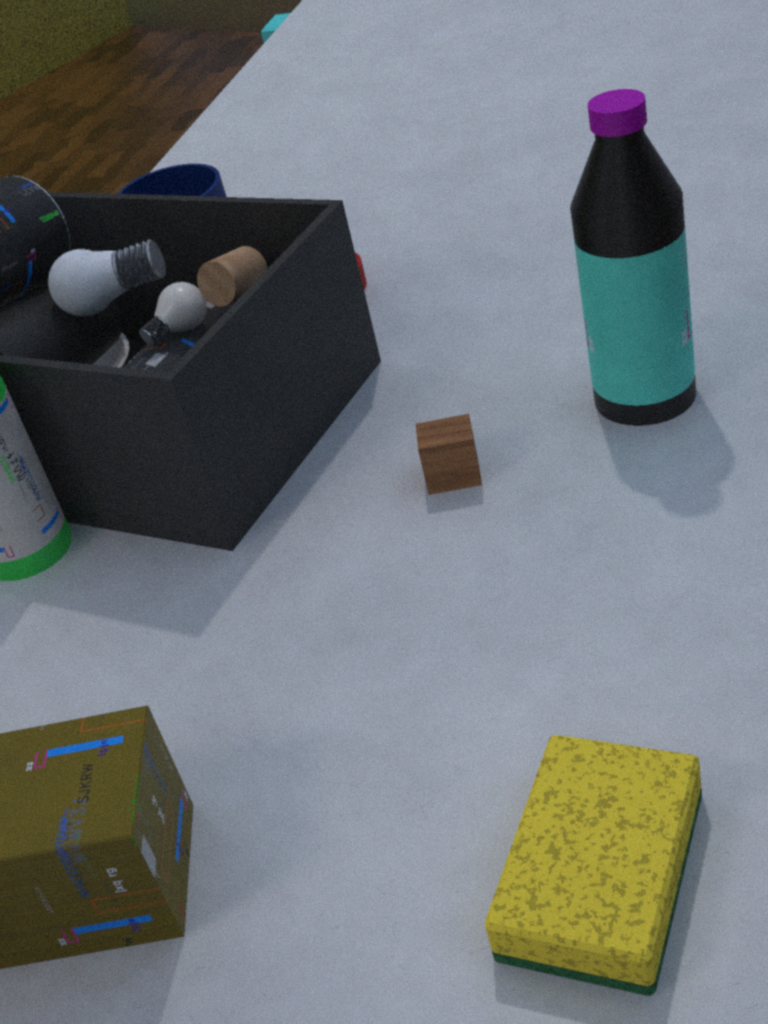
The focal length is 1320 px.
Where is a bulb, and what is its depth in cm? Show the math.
Pixel: (175, 312)
Edges: (162, 292), (178, 331)
Apparent size = √((178 - 162)² + (331 - 292)²) = 42 px
Real size ≈ 2.6 cm
Distance from the camera = focal length · real size / apparent size = 1320 · 2.6 / 42 = 81.7 cm
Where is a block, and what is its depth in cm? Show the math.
Pixel: (448, 454)
Edges: (441, 419), (454, 489)
Apparent size = √((454 - 441)² + (489 - 419)²) = 71 px
Real size ≈ 4.1 cm
Distance from the camera = focal length · real size / apparent size = 1320 · 4.1 / 71 = 76.2 cm
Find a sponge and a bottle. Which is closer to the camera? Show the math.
Sponge: pixel (597, 864), depth ≈ 52.1 cm
Bottle: pixel (633, 269), depth ≈ 71.6 cm
Compare the depths: 52.1 < 71.6
Closer: sponge
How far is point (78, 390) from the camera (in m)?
0.734
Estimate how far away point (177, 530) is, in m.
0.777
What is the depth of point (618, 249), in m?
0.710
